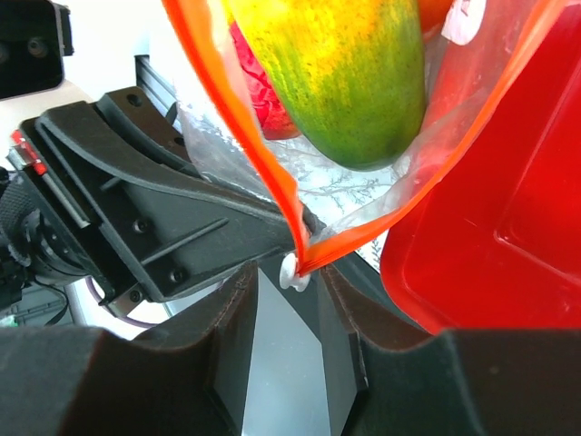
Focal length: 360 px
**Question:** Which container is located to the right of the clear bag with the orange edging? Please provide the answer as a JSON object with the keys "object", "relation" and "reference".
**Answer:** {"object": "red bin", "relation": "to the right of", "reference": "clear bag with orange edging"}

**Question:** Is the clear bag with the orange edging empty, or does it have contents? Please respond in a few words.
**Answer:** It has contents.

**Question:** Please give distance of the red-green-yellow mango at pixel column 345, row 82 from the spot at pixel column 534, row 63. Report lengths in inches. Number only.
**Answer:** 3.3

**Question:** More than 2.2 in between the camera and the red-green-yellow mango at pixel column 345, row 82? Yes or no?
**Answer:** Yes

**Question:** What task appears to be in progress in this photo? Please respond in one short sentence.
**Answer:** Robotic grippers appear to be handling a clear bag that holds produce.

